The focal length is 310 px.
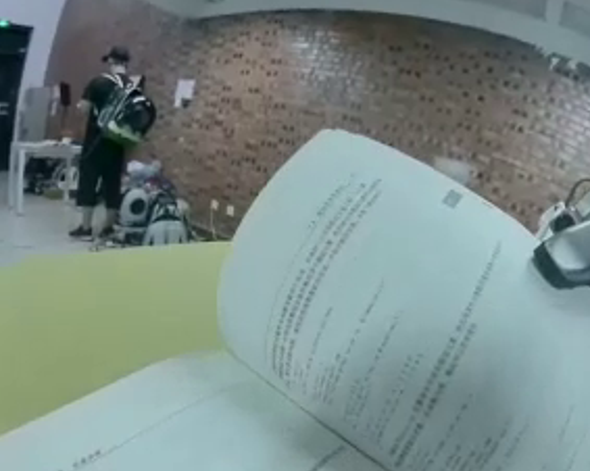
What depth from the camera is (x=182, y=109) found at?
3.930 metres

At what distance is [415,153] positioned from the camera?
247.5 centimetres

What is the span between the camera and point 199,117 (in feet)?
12.386

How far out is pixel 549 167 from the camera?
1.922 m

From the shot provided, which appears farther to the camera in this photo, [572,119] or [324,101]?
[324,101]

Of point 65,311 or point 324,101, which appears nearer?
point 65,311

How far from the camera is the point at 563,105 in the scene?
6.167 feet

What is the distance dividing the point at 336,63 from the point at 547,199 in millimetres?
2070

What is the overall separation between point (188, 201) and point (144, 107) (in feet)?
4.962

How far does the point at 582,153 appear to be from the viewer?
1.796 metres

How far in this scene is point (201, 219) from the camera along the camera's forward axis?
3.776m

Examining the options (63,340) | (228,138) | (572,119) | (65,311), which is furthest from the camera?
(228,138)

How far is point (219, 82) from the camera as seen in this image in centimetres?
362.0

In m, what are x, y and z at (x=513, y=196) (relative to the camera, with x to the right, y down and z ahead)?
(1.542, -0.385, 2.053)

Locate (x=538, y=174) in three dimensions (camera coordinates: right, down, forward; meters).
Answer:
(1.682, -0.572, 1.962)

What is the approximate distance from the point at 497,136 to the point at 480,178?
0.339 m

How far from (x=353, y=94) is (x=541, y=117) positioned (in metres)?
1.485
